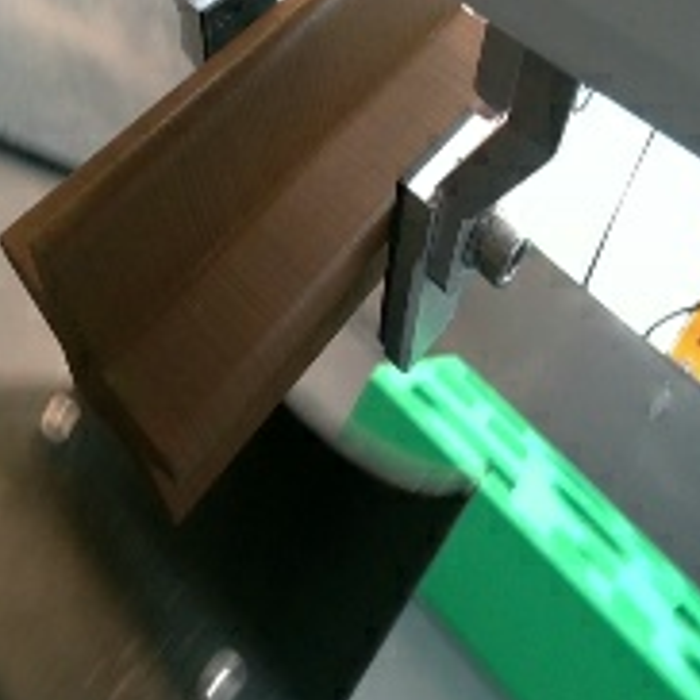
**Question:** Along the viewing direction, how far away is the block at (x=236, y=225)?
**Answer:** Around 11.4 cm

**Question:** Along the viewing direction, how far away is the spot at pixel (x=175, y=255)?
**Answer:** Around 10.6 cm

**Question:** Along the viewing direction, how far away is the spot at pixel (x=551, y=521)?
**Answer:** Around 30.0 cm

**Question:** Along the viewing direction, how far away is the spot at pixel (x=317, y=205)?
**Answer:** Around 11.9 cm

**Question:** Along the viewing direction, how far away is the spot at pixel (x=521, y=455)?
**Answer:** Around 36.8 cm

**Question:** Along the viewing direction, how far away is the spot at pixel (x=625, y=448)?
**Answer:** Around 53.1 cm

